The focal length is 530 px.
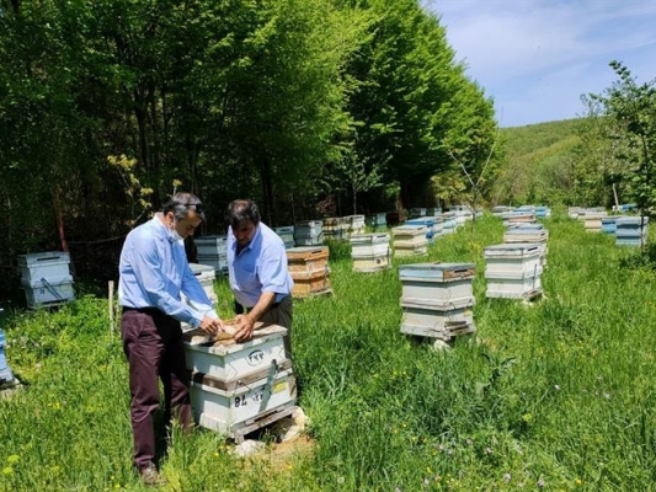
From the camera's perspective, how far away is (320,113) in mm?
14267

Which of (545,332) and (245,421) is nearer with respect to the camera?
(245,421)

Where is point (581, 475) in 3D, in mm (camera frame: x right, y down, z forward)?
(1676, 1517, 3425)

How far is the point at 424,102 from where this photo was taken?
88.9 ft

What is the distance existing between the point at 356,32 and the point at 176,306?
14.9 metres

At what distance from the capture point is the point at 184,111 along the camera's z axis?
1278 centimetres

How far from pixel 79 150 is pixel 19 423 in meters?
6.91

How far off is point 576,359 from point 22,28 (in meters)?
9.43

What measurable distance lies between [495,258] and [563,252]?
18.7 ft

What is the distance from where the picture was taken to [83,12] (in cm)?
866

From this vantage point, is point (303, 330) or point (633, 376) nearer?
point (633, 376)

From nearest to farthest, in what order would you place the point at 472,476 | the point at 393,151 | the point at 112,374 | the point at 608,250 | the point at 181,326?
1. the point at 472,476
2. the point at 181,326
3. the point at 112,374
4. the point at 608,250
5. the point at 393,151

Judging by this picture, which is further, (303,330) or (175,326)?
(303,330)

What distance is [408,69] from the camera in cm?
2379

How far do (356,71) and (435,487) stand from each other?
21.3 m

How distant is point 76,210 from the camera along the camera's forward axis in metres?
13.0

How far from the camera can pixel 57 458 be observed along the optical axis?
4022 mm

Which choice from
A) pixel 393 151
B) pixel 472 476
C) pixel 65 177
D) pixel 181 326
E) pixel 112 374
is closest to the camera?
pixel 472 476

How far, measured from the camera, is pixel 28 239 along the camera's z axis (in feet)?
32.5

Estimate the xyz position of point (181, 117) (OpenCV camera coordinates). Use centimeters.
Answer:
(-351, -309, 1281)

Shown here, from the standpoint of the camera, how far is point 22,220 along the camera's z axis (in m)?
9.68

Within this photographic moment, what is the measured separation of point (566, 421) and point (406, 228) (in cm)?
971

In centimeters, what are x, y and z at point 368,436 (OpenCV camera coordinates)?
(30, 142, 393)
